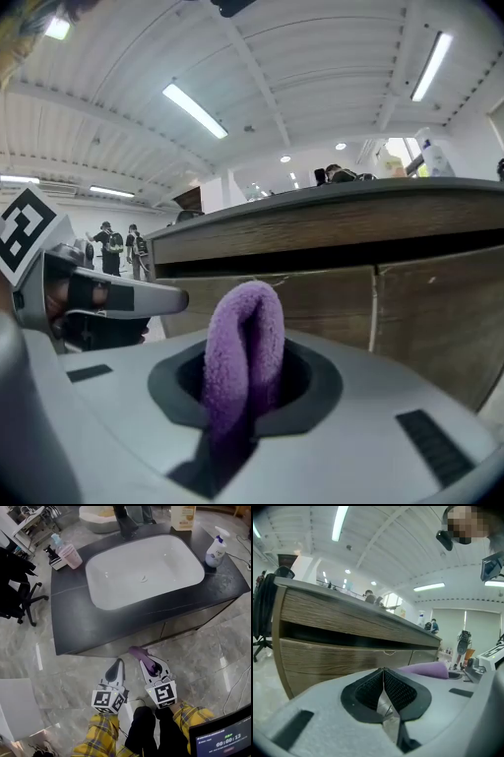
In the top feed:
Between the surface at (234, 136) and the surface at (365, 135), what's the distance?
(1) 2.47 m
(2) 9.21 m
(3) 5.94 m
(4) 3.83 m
1
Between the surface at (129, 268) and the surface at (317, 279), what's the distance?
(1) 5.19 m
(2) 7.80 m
1
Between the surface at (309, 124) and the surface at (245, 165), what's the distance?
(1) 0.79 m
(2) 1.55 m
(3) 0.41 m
2
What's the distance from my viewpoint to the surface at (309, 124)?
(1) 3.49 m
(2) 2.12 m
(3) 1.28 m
2
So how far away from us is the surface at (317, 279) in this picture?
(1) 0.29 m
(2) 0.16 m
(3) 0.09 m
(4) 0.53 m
2
